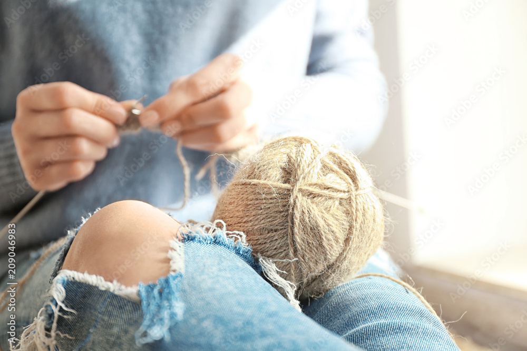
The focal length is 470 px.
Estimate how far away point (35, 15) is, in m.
0.45
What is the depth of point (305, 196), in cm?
30.6
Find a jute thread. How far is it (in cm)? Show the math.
Pixel: (306, 212)
Endpoints: (243, 164), (368, 258)
Span in pixels = √((368 - 243)² + (258 - 164)²) = 156 px
True span ≈ 10.3 cm
Depth = focal length × true span / span in pixels = 470 × 10.3 / 156 = 31.0 cm
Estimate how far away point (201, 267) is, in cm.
26.2
